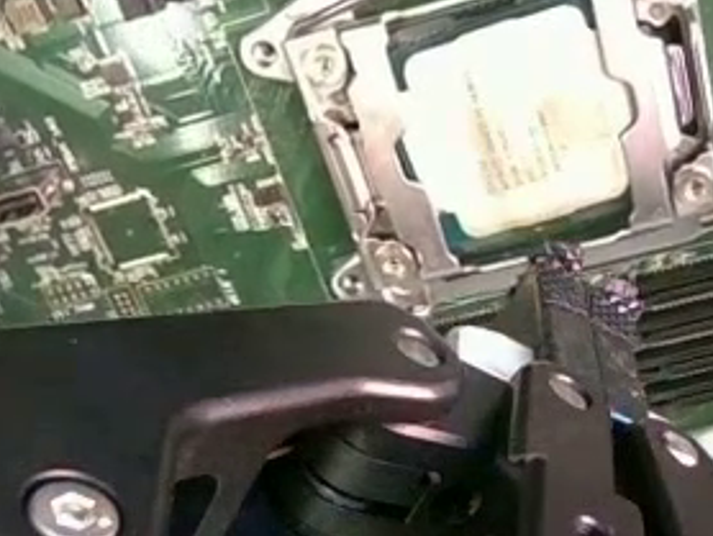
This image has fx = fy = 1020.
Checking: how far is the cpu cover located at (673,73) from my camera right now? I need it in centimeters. 21 cm.
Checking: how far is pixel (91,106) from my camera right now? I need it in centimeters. 23 cm.
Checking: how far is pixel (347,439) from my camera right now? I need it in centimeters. 10 cm.
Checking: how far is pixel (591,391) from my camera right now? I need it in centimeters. 12 cm.
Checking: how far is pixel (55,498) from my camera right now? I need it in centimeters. 7 cm.
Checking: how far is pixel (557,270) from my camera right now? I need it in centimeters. 16 cm.
